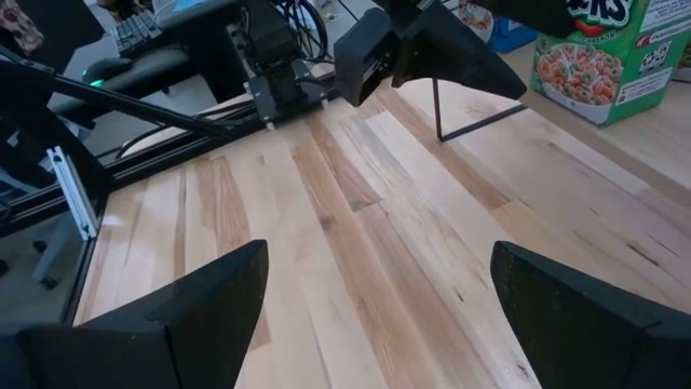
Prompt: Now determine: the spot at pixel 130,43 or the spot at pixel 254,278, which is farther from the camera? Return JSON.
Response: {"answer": "spot at pixel 130,43"}

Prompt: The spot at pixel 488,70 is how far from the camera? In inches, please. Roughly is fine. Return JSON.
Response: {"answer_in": 8}

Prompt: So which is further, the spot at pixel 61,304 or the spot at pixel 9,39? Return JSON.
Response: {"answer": "spot at pixel 9,39"}

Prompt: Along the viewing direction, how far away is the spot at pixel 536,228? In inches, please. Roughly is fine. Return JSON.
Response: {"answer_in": 14}

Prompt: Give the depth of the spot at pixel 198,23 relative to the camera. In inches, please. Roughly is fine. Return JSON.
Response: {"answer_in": 34}

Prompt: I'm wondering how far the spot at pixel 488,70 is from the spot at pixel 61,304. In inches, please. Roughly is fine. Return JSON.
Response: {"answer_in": 24}

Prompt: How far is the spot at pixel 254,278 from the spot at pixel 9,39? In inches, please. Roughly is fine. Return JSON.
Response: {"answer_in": 184}

